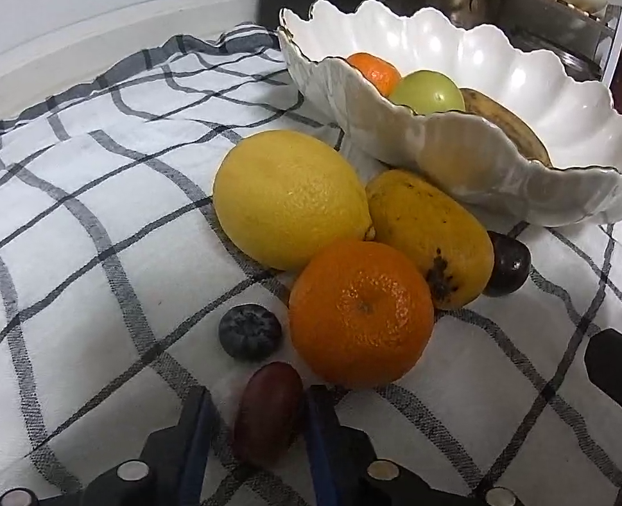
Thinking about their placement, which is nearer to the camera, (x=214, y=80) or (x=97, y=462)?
(x=97, y=462)

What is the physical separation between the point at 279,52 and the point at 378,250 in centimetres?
31.9

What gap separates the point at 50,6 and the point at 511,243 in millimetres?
434

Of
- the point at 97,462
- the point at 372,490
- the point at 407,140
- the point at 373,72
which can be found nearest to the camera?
the point at 372,490

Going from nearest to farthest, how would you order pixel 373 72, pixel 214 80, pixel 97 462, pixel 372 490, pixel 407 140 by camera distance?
pixel 372 490, pixel 97 462, pixel 407 140, pixel 373 72, pixel 214 80

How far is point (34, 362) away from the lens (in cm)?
12.2

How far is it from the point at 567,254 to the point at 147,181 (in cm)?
24.3

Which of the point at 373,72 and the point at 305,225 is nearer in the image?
the point at 305,225

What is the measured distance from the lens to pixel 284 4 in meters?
0.418

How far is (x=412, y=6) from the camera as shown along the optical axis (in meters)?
0.511

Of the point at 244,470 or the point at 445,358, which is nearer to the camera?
the point at 244,470

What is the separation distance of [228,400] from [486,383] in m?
0.097

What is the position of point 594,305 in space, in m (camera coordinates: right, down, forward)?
(0.154, 0.022, 0.171)

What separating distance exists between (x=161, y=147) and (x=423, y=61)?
248 millimetres

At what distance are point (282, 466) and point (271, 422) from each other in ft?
0.054

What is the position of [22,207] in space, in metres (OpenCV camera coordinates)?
(-0.167, -0.032, 0.186)

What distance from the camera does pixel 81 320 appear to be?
139mm

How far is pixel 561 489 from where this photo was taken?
10.6cm

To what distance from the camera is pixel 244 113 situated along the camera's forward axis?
0.267m

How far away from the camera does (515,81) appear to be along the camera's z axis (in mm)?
318

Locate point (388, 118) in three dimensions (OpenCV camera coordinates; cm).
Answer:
(3.5, -5.9, 16.4)

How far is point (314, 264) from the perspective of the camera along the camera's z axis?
124 millimetres

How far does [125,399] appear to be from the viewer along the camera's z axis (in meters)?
0.117
